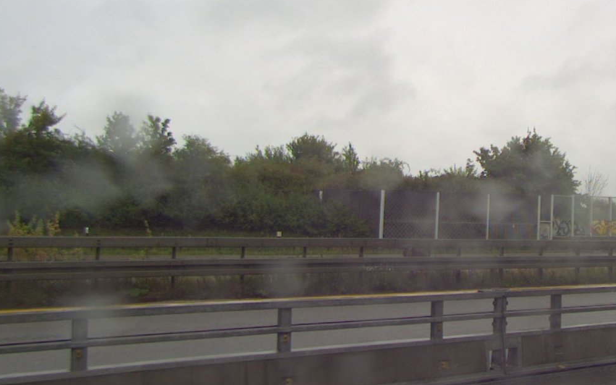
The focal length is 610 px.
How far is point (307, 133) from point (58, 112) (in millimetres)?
20104

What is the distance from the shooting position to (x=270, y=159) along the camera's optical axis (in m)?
44.3

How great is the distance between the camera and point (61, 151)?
39.0 meters

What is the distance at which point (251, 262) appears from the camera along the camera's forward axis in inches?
497

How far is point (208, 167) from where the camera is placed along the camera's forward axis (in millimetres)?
39373

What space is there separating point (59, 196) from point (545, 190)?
30.9 metres

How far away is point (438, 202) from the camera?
40.7 metres

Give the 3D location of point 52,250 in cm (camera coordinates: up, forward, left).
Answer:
(-110, 1282, 484)

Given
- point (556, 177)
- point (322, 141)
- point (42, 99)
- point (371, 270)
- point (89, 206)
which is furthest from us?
point (322, 141)

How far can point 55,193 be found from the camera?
35.4 meters

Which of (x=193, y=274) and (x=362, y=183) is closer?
(x=193, y=274)

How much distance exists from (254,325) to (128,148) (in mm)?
31475

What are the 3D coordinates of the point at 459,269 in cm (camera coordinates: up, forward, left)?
(-191, 1531, -393)

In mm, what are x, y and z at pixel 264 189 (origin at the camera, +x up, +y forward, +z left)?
(168, 39694, 2580)

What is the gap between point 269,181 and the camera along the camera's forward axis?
41721mm

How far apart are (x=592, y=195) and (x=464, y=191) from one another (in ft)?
37.3

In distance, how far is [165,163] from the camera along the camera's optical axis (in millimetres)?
39485

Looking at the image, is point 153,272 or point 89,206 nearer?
point 153,272

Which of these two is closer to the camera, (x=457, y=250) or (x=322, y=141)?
(x=457, y=250)

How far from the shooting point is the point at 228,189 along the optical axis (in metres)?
39.1

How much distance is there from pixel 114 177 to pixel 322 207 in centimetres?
1217

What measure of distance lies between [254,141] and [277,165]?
11.7 metres

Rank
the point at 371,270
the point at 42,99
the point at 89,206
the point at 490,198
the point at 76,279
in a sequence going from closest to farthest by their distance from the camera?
1. the point at 76,279
2. the point at 371,270
3. the point at 89,206
4. the point at 42,99
5. the point at 490,198
